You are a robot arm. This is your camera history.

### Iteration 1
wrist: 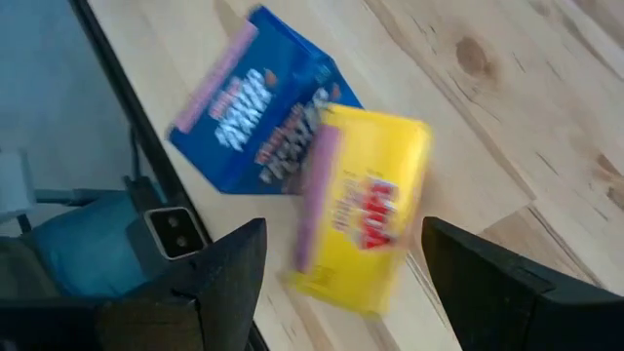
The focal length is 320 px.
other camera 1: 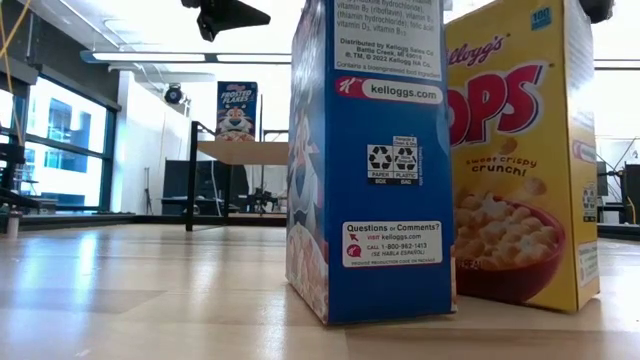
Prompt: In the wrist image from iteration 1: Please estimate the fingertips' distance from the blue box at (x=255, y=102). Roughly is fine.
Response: 61 millimeters

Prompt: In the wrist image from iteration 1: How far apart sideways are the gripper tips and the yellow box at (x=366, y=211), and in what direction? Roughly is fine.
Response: 6 millimeters to the right


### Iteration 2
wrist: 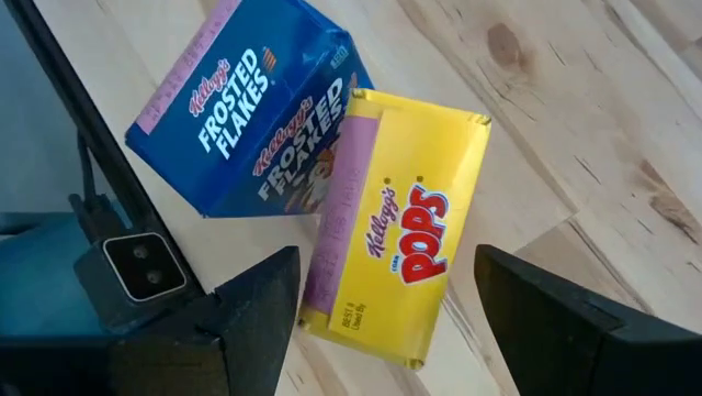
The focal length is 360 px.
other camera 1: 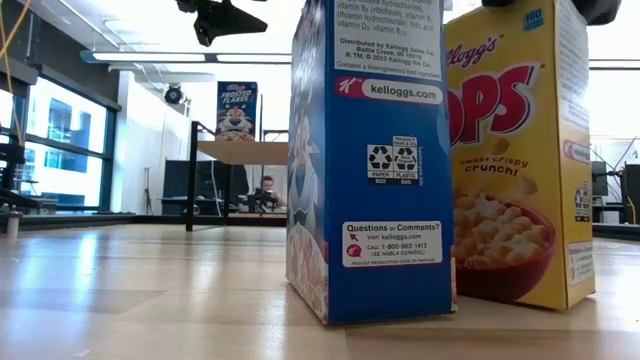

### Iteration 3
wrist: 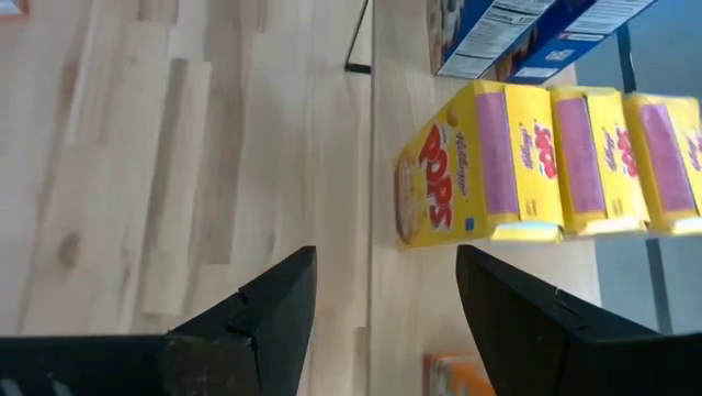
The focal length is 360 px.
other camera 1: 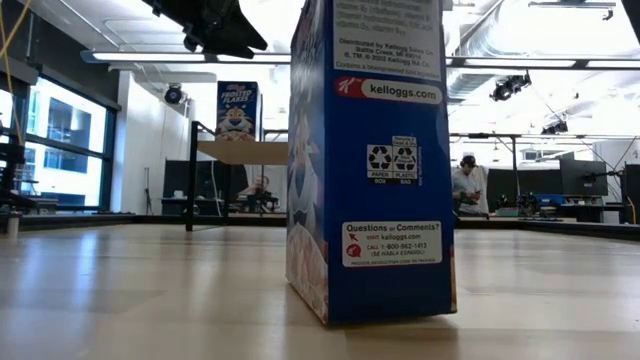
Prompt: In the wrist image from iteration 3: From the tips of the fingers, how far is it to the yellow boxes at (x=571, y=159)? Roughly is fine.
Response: 106 millimeters

